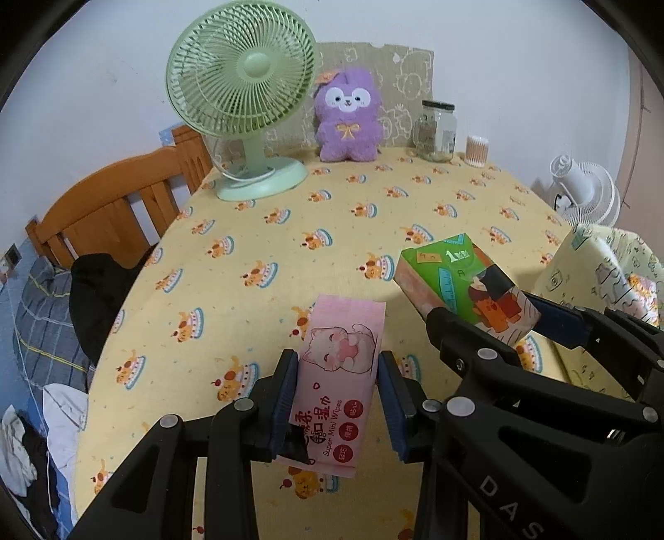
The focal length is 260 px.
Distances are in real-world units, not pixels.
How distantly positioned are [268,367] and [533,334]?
0.229 meters

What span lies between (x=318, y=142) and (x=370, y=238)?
32.4cm

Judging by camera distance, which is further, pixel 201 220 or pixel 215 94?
pixel 201 220

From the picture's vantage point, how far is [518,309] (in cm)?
10.4

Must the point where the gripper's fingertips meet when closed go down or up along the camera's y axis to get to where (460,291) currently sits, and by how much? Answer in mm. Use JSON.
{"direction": "up", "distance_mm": 34}

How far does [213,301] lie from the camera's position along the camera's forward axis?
226 mm

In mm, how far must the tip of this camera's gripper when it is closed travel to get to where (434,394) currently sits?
82

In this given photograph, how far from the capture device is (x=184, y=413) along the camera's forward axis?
150 millimetres

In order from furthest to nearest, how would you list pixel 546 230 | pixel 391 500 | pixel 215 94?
pixel 546 230 > pixel 215 94 > pixel 391 500

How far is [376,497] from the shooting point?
112mm

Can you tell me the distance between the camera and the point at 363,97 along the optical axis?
40.3cm

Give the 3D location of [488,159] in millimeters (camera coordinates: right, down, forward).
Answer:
(449, -384, 579)

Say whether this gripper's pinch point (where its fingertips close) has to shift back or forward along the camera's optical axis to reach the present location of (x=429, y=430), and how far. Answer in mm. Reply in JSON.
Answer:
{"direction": "back", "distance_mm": 64}

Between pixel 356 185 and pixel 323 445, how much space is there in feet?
1.230

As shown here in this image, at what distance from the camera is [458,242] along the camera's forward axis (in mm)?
131

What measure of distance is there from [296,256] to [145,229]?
65.5 centimetres

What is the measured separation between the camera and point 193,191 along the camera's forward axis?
1.780 ft

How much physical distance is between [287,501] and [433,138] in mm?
605

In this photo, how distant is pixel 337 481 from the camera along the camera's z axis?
0.397 feet

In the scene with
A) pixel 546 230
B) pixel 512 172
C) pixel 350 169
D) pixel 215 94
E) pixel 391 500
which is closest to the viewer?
pixel 391 500

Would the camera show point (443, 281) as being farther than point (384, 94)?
No

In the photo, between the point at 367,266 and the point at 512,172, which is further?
the point at 512,172

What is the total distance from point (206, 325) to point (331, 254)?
14.2cm

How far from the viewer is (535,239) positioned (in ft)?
0.905

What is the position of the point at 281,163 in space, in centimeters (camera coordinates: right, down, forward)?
(-10.3, -24.4, 43.9)

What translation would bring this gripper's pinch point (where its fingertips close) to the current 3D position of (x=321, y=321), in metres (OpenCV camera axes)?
(-0.007, -0.019, 0.002)

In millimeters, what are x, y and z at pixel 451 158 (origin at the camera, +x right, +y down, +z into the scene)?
(266, -301, 483)
